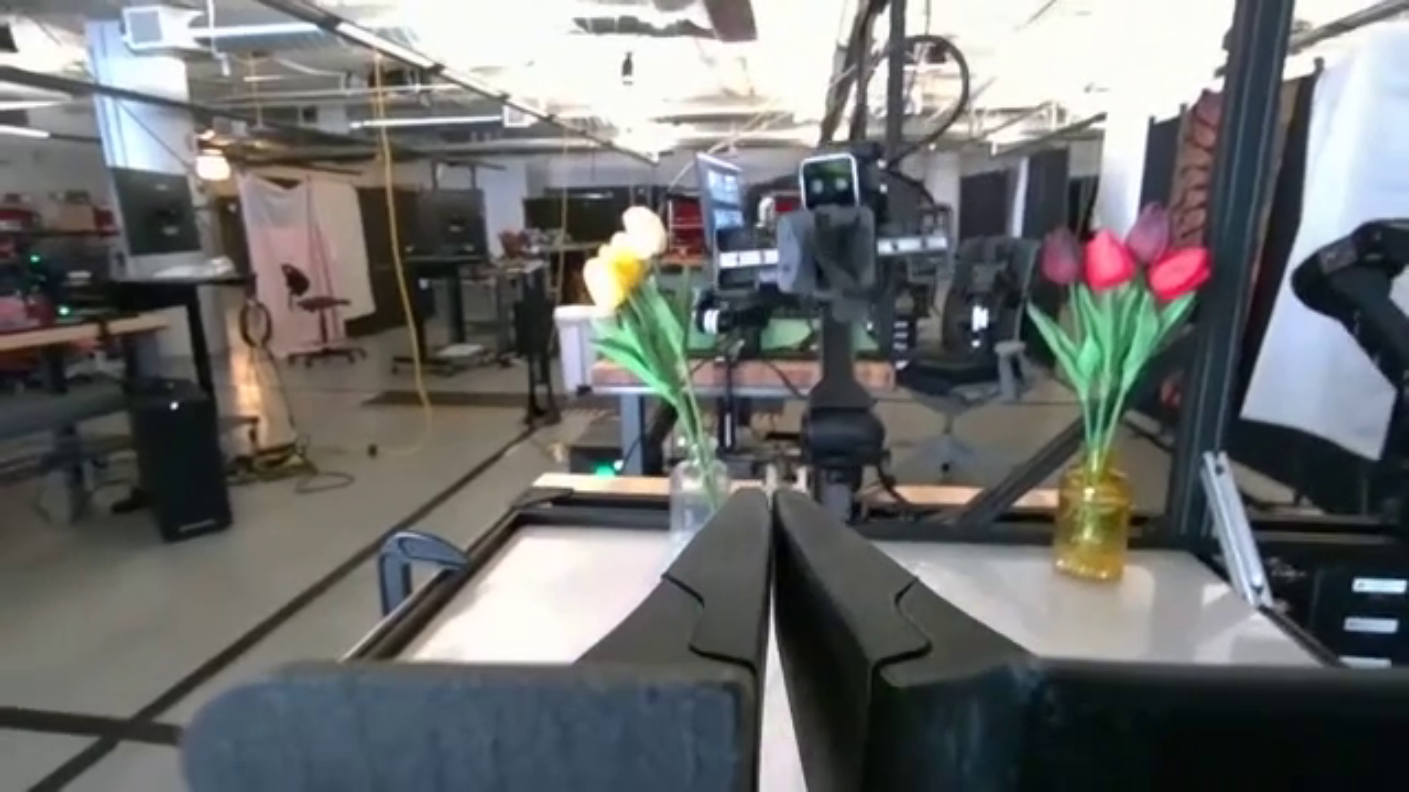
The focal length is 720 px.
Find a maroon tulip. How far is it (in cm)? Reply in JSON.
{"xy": [1060, 262], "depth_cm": 61.5}
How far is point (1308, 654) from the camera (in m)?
0.559
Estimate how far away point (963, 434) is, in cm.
392.1
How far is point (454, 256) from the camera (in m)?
5.398
